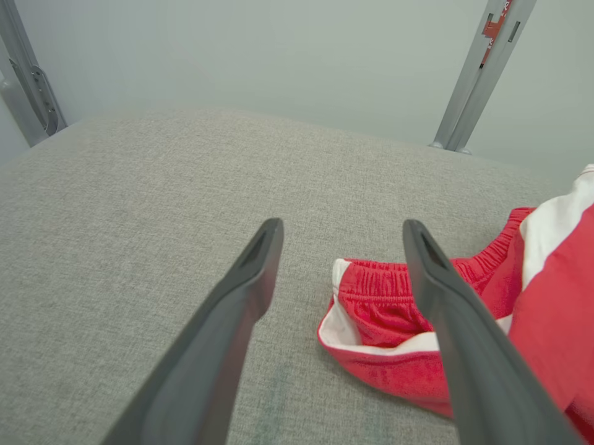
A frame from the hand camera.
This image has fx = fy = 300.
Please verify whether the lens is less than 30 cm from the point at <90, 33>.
no
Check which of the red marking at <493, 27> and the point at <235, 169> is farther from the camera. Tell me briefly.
I think the red marking at <493, 27>.
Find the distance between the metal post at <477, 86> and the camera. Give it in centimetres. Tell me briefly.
It's about 56.0 cm away.
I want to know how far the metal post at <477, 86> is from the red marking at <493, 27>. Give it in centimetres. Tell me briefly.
Looks like 10.8 cm.
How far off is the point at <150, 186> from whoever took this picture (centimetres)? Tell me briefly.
Somewhere near 26.7 cm.
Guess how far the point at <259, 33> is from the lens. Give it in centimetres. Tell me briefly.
Its depth is about 60.6 cm.
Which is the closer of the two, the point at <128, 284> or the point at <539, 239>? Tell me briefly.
I'd say the point at <539, 239>.
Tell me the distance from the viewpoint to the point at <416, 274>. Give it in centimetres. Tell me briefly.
8.7 cm, roughly.
